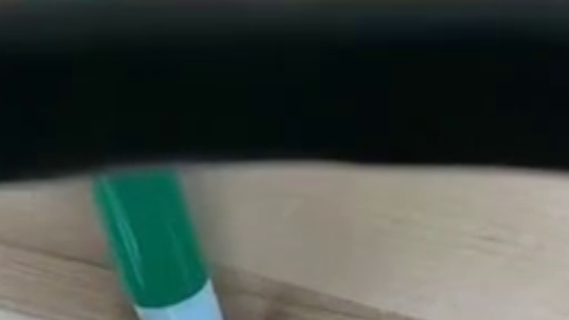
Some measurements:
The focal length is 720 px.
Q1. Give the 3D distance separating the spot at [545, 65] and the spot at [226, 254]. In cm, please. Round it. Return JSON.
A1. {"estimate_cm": 4}

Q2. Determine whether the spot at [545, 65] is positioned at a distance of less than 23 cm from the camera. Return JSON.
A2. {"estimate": true}

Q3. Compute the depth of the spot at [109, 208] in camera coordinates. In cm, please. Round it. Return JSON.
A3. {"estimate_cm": 9}

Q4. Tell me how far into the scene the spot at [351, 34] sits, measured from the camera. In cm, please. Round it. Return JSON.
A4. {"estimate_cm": 9}

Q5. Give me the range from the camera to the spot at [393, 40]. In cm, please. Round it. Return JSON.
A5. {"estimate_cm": 9}

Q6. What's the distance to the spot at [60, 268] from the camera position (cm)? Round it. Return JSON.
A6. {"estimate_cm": 9}

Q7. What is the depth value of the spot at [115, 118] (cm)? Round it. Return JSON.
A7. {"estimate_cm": 9}

